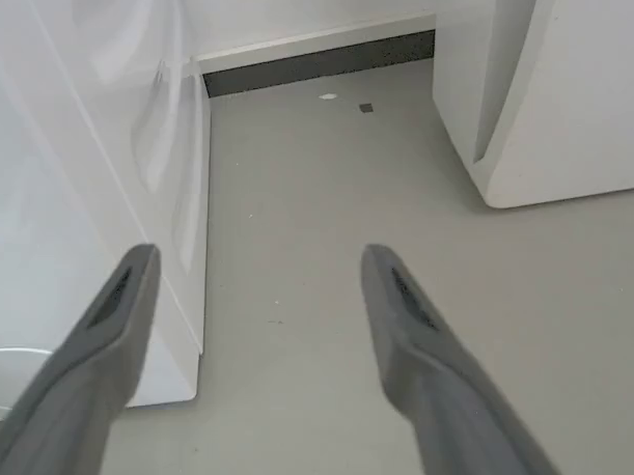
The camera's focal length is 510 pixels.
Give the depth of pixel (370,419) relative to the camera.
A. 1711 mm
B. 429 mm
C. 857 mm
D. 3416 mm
B. 429 mm
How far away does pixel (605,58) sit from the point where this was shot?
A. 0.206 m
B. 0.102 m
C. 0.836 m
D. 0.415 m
D. 0.415 m
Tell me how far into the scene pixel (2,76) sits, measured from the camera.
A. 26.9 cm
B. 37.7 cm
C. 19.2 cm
C. 19.2 cm
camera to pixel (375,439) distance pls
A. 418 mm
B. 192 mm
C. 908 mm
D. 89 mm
A. 418 mm
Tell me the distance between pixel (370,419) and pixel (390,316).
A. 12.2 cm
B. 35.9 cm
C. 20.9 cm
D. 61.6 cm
B. 35.9 cm
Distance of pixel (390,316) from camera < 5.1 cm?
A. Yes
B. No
B. No
